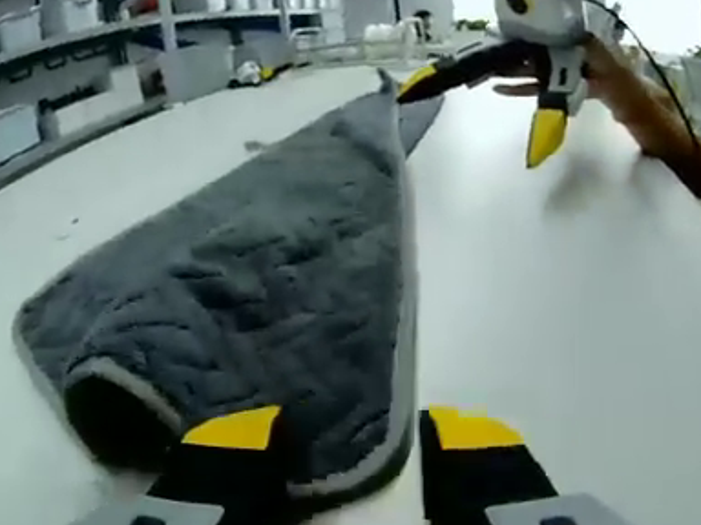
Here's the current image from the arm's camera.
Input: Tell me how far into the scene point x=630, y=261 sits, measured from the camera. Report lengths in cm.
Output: 19.0
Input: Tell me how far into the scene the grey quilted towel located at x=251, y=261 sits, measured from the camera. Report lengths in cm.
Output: 20.7
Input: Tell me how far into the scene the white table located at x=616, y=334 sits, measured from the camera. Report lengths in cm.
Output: 14.6
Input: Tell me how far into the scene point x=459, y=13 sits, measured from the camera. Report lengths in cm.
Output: 483.4
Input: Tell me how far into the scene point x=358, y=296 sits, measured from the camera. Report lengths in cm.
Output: 18.5
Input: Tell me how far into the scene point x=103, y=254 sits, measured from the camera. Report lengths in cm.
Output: 25.4
